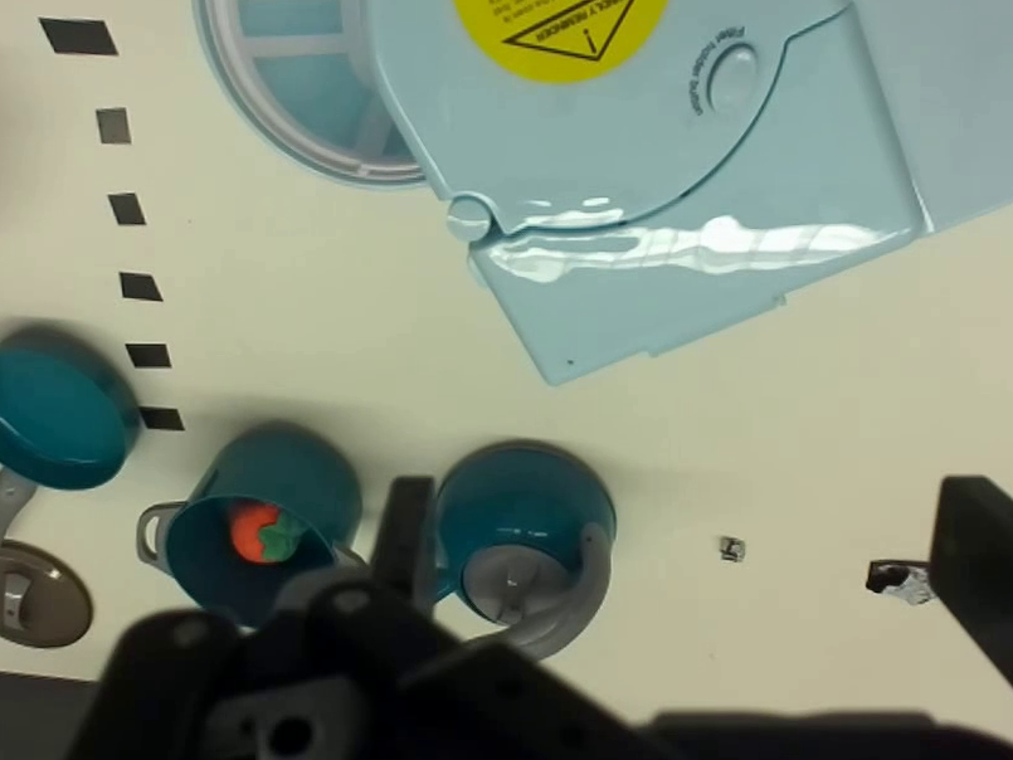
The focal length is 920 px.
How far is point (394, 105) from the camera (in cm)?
30.1
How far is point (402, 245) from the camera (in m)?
0.543
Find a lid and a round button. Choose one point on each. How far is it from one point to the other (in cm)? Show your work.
Lid: pixel (19, 590), depth ≈ 71.9 cm
Round button: pixel (734, 74), depth ≈ 27.9 cm
Gap across the image ≈ 51.2 cm
Depth gap = 71.9 - 27.9 = 44.0 cm
Total distance = √(gap across the image² + depth gap²) = √(51.2² + 44.0²) = 67.5 cm
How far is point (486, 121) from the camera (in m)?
0.298
